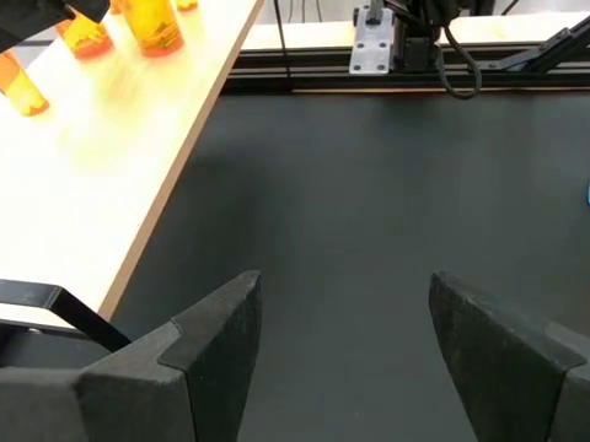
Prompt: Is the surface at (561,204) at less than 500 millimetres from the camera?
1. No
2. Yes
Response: 2

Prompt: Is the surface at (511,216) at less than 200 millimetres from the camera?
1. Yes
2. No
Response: 2

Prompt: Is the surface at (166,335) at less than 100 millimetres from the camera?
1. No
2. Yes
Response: 2

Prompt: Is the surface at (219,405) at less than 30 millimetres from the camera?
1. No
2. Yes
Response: 1

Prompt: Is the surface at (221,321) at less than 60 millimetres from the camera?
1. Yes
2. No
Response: 2

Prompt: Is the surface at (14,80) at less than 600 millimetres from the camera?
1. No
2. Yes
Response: 2

